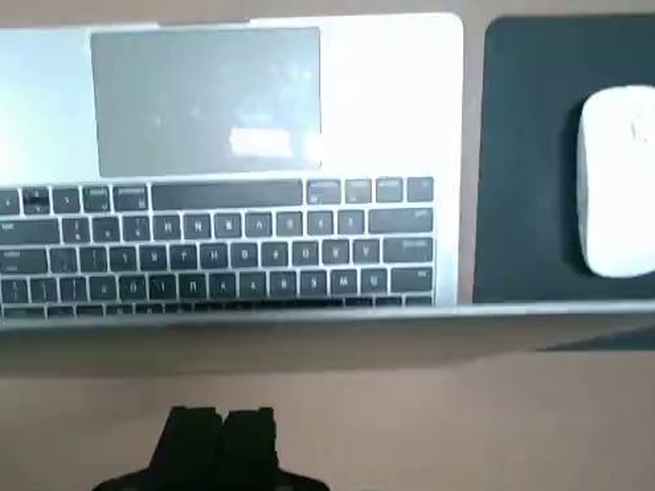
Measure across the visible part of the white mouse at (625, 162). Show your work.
True span ≈ 11.3 cm
Edge pixels: (625, 86), (625, 277)
Span in the image = 277 - 86 = 191 px
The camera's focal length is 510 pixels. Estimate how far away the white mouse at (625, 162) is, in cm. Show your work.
Distance from the camera = focal length · true span / span in the image = 510 · 11.3 / 191 = 30.2 cm
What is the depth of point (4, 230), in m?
0.321
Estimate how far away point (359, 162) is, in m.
0.314
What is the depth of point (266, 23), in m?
0.304
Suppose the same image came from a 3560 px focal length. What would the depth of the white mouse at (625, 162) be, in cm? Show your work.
Distance from the camera = focal length · true span / span in the image = 3560 · 11.3 / 191 = 210.6 cm
